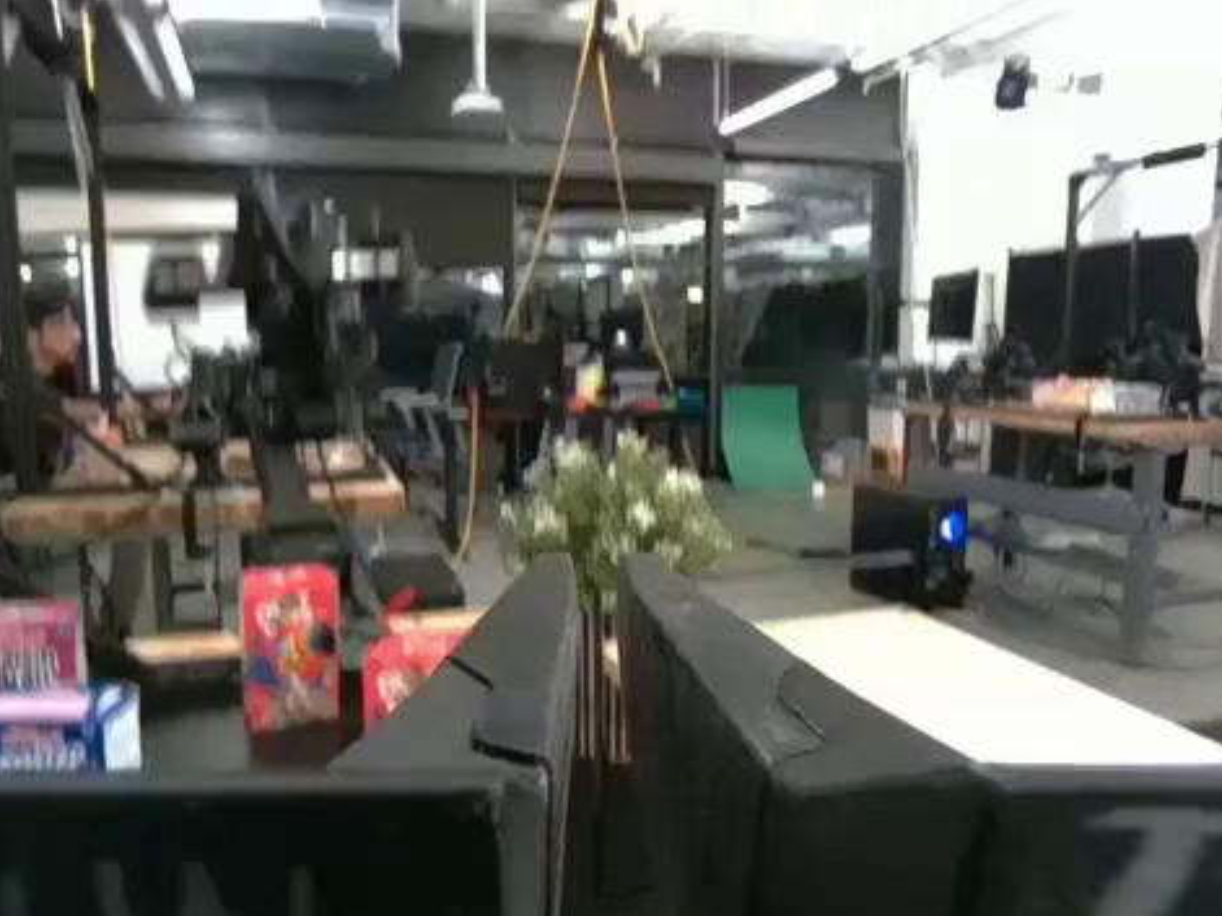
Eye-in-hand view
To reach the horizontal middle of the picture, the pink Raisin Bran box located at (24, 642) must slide right.
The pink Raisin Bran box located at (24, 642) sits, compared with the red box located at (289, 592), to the left in the photo.
